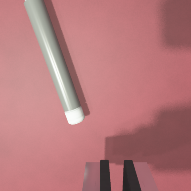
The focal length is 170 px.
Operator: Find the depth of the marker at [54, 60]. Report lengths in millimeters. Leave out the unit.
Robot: 105
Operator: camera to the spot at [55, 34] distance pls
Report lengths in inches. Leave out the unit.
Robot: 4.2
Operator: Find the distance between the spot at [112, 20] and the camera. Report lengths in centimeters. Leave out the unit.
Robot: 11.1
